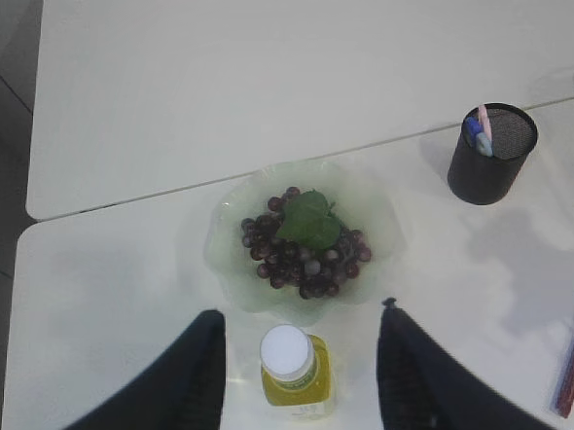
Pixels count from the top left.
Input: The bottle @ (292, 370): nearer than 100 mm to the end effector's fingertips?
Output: nope
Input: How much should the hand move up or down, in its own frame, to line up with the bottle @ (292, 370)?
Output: 159 mm down
